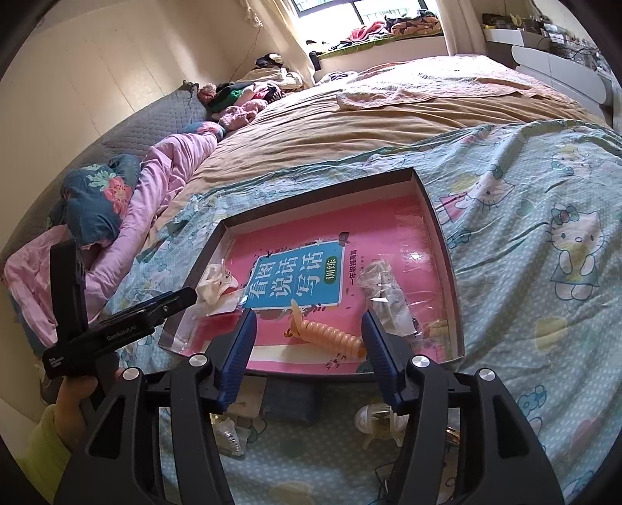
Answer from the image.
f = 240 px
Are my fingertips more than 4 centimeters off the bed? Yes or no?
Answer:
yes
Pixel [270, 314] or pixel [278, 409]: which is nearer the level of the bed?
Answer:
pixel [270, 314]
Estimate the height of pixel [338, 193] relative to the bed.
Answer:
~2.1 centimeters
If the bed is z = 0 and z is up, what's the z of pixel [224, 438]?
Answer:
~2.2 centimeters
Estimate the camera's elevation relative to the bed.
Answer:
~18.5 centimeters
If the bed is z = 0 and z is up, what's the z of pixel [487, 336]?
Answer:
~0.0 centimeters
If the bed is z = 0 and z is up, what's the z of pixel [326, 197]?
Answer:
~1.9 centimeters
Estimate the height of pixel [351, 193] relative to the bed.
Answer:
~1.8 centimeters
